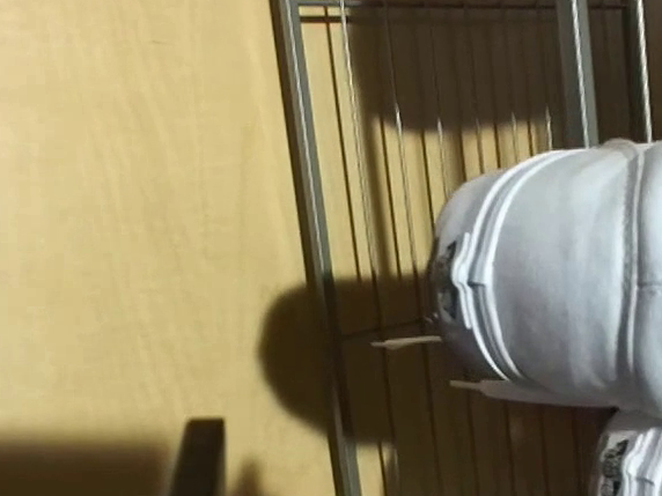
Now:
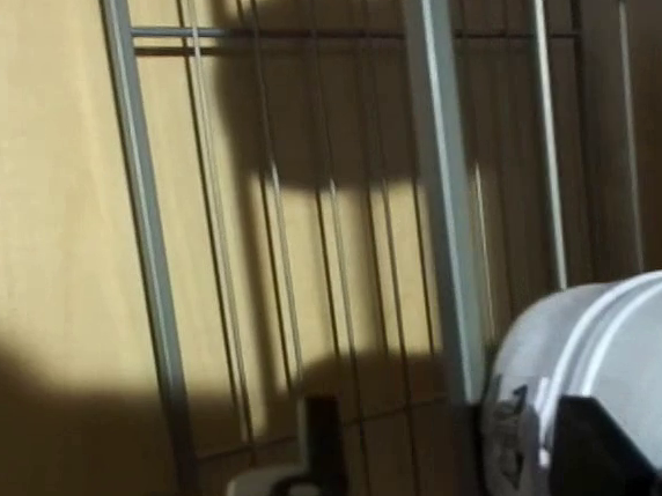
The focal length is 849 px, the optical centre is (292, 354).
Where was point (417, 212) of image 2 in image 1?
[498, 149]
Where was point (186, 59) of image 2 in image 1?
[327, 25]
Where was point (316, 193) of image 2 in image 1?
[421, 133]
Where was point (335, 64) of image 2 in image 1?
[436, 29]
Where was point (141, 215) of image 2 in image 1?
[296, 146]
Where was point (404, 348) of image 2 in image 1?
hidden
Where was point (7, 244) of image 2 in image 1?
[202, 166]
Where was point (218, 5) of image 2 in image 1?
out of view
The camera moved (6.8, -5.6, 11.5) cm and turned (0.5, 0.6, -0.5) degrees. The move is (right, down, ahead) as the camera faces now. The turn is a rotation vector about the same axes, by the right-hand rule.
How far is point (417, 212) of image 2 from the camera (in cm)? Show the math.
In image 1: (498, 149)
Lens distortion: small
Corrected for the turn = (498, 149) rotated by (-0.5, -0.6, 0.5) degrees = (490, 159)
Shift in x = 490 - 417 = 73 px
Pixels from centre = 490 - 292 = 198 px
Depth = (focal length * move right - pixels from centre * move ahead) / shift = (849 * 6.8 - 198 * 11.5) / 73 = (5773.2 - 2277) / 73 = 3496.2 / 73 = 47.9 cm
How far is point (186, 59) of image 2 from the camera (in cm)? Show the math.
In image 1: (327, 25)
Lens distortion: small
Corrected for the turn = (327, 25) rotated by (-0.5, -0.6, 0.5) degrees = (321, 34)
Shift in x = 321 - 186 = 135 px
Pixels from centre = 321 - 292 = 29 px
Depth = (focal length * move right - pixels from centre * move ahead) / shift = (849 * 6.8 - 29 * 11.5) / 135 = (5773.2 - 333.5) / 135 = 5439.7 / 135 = 40.3 cm
